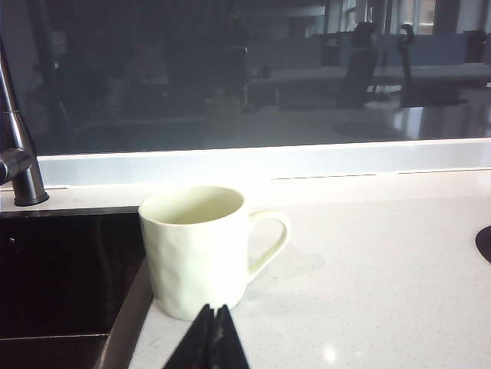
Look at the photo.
Lowering the maximum range of a depth filter until one of the mug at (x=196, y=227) or the faucet is dropped, which goes first? Format: JSON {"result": "the faucet"}
Assuming x increases rightward, does the faucet have a smaller x-coordinate than the image's centre pixel? Format: JSON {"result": "yes"}
Suppose the frame were flipped horizontally; would the faucet then be leftward of the mug? Format: JSON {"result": "no"}
Scanning the photo from top to bottom, do you reach the faucet after the mug? Format: JSON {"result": "no"}
